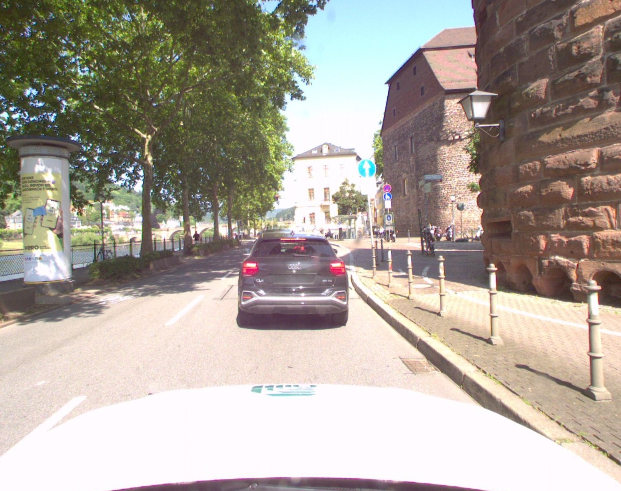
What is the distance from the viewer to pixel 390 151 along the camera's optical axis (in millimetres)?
54576

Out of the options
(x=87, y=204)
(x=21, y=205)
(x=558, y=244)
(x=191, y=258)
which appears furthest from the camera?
(x=191, y=258)

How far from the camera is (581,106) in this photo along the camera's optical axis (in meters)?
6.42

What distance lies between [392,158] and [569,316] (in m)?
50.1

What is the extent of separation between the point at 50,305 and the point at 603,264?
10.8 m

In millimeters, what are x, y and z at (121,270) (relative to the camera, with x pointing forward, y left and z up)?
(13791, 6732, -875)

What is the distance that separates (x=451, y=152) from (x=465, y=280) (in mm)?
34519

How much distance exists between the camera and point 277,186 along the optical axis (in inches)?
1722

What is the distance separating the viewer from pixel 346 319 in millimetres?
6299

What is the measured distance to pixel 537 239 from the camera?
7.24m

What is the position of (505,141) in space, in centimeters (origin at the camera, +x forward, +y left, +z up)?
(788, -362, 195)

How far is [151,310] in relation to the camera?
8.06 m

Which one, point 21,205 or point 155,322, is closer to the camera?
point 155,322

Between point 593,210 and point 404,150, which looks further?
point 404,150

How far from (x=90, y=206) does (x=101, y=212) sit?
2.53 meters

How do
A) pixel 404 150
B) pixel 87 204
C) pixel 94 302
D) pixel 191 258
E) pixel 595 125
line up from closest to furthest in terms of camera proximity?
pixel 595 125 < pixel 94 302 < pixel 87 204 < pixel 191 258 < pixel 404 150

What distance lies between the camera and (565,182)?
22.0ft

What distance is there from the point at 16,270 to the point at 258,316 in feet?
42.2

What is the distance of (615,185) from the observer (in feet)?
20.1

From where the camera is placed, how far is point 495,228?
8930 mm

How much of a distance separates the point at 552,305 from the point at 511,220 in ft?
6.30

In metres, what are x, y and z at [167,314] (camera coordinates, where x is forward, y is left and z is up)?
(7.45, 2.72, -1.27)

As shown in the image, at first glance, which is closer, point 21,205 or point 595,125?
point 595,125
